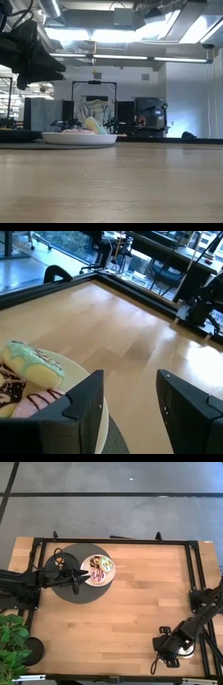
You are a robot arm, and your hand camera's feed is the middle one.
the pink donut at column 33, row 405 vertical offset from gripper line, end-effector frame: 0.077 m down
the green-iced donut at column 33, row 362 side relative to gripper (left/right): left
end effector to the green-iced donut at column 33, row 362 axial: 0.101 m
the pink donut at column 33, row 405 forward separation from the jaw tips along the tool axis: 0.081 m
gripper lateral delta to the pink donut at column 33, row 405: 0.094 m left
